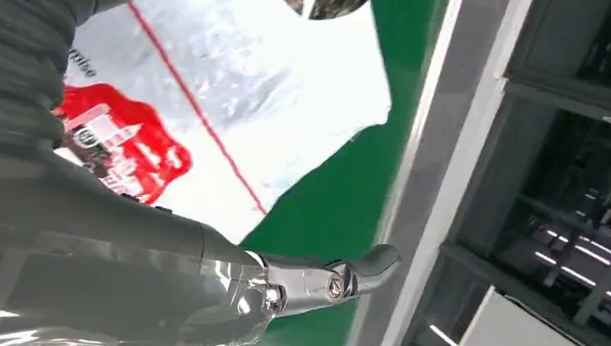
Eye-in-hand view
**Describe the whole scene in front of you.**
Your dark grey hand fills the left and lower left of the view, with one metallic finger pointing to the right. Beyond it, a crinkled white plastic bag or sheet with a red printed design and a red line lies on a green surface. On the right, past a grey and white edge, is a dark area with bright reflections or lights.

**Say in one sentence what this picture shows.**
A dark grey robotic hand with a shiny metallic finger is in front of a white plastic bag or sheet with red printing, lying on a green surface.

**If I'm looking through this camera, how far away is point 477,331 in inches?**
About 105.8 inches.

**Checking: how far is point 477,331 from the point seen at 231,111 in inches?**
About 117.8 inches.

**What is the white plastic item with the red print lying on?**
A green surface

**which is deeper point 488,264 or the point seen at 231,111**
Point 488,264.

